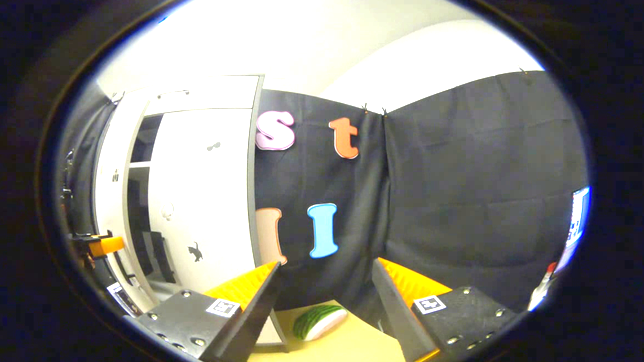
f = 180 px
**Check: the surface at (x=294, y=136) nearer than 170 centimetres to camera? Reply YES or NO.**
YES

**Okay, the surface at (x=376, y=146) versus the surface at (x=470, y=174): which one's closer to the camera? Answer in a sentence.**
Between the surface at (x=376, y=146) and the surface at (x=470, y=174), the one more in the foreground is the surface at (x=470, y=174).

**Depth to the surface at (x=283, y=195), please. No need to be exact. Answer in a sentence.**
In camera coordinates, the surface at (x=283, y=195) has a depth of 79 centimetres.

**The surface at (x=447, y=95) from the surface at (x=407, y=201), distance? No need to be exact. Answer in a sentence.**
The 3D distance between the surface at (x=447, y=95) and the surface at (x=407, y=201) comes to 74 centimetres.

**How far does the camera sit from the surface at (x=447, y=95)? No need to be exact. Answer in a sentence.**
The distance from the camera to the surface at (x=447, y=95) is 68 centimetres.

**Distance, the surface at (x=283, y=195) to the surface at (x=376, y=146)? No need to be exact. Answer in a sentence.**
The surface at (x=376, y=146) lies at a distance from the surface at (x=283, y=195) of about 64 centimetres.

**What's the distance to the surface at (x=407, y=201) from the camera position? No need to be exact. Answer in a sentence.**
In this image, the depth of the surface at (x=407, y=201) is roughly 88 centimetres.

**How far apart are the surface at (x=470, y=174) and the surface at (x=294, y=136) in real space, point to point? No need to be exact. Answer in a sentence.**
Going straight from the surface at (x=470, y=174) to the surface at (x=294, y=136) covers 87 centimetres.

